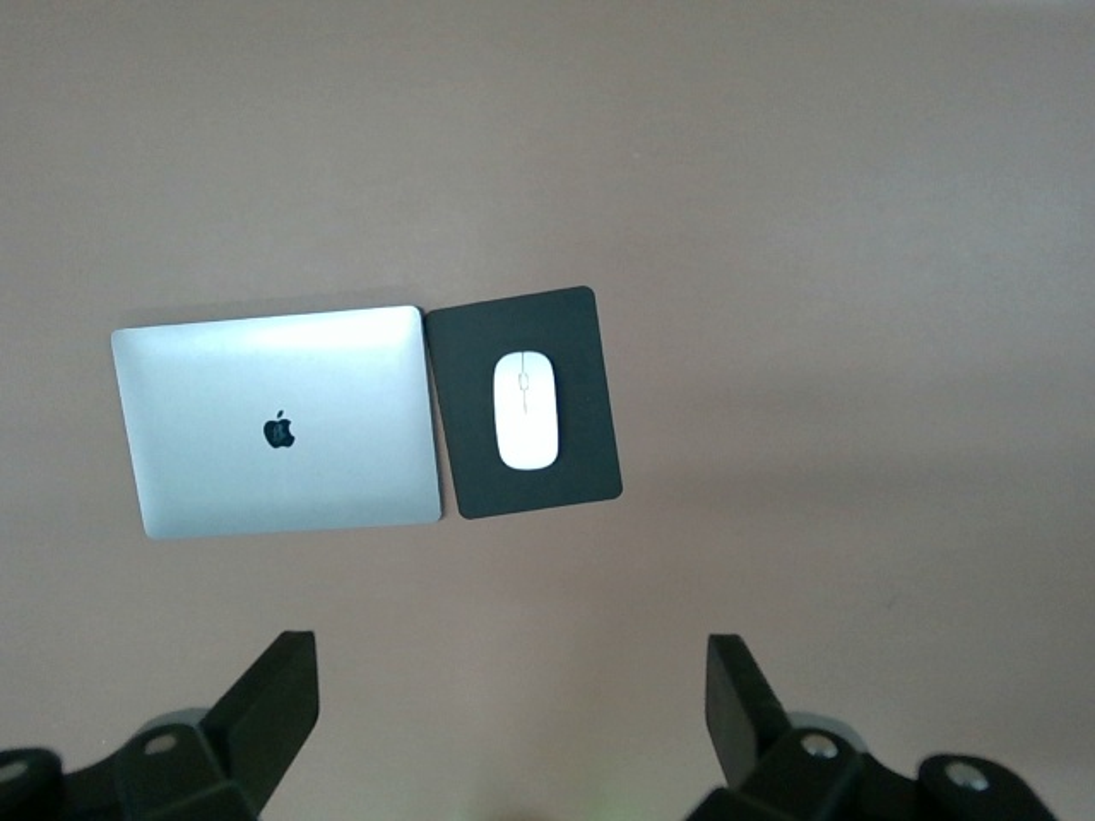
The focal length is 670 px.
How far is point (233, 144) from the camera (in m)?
0.616
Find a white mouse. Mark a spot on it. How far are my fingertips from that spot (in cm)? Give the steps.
Where the fingertips would meet: pixel (511, 668), depth ≈ 16.4 cm
White mouse: pixel (526, 413), depth ≈ 62.5 cm
Ahead = object depth - fingertip depth = 62.5 - 16.4 = 46.1 cm
Right of the fingertips ≈ -1.5 cm
Down from the fingertips ≈ -6.7 cm
Straight-line distance = √(ahead² + right² + down²) = √(46.1² + (-1.5)² + (-6.7)²) = 46.6 cm
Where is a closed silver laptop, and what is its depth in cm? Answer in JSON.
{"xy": [272, 419], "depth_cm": 64.5}
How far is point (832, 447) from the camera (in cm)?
64.4
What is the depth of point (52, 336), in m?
0.647
